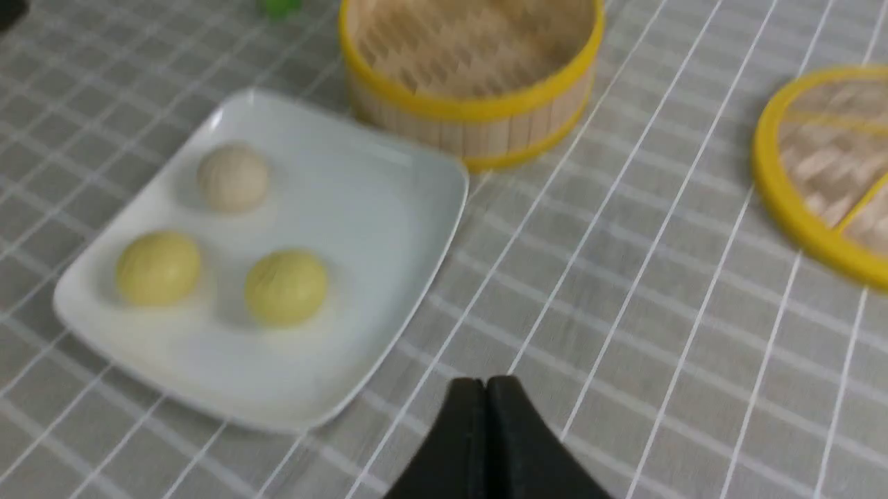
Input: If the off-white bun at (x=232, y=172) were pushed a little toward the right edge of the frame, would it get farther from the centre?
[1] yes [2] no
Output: 2
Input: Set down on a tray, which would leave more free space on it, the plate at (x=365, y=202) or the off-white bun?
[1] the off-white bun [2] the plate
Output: 1
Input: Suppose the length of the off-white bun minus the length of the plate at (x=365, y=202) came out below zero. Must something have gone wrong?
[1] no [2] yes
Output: 1
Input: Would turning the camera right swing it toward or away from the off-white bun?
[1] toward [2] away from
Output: 2
